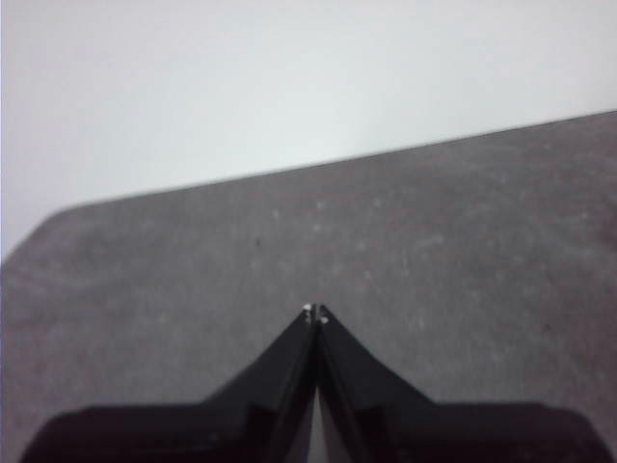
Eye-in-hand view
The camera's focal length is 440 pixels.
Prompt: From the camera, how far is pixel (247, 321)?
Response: approximately 403 mm

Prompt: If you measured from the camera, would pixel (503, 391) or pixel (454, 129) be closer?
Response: pixel (503, 391)

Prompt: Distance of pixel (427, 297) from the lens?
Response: approximately 402 mm

